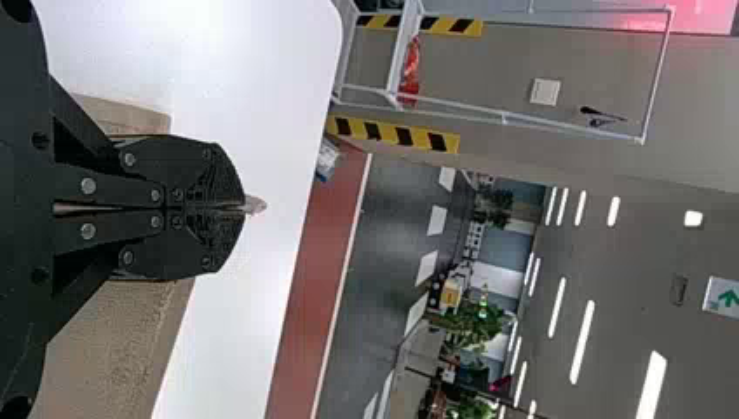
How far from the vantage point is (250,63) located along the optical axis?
1.333 ft

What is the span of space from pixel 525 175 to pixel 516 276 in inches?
491.23

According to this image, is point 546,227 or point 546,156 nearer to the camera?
point 546,156

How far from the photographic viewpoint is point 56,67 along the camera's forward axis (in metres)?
0.247

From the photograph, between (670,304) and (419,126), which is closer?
(419,126)

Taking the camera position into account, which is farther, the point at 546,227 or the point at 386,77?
the point at 546,227

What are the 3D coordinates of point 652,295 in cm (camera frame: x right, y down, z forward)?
(283.3, 88.0, 374.0)

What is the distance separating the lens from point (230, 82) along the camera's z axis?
0.388 meters

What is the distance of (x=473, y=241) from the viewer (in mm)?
14137

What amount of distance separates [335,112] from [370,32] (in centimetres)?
50.2

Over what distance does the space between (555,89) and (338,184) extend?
1487 mm

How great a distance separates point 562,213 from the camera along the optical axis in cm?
974.1

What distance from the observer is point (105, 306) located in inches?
12.04

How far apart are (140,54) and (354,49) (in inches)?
81.95

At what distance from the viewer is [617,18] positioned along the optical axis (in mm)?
1744

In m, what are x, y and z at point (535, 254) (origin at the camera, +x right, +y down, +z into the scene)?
(5.374, 1.488, 12.167)

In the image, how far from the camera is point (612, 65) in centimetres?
177.8
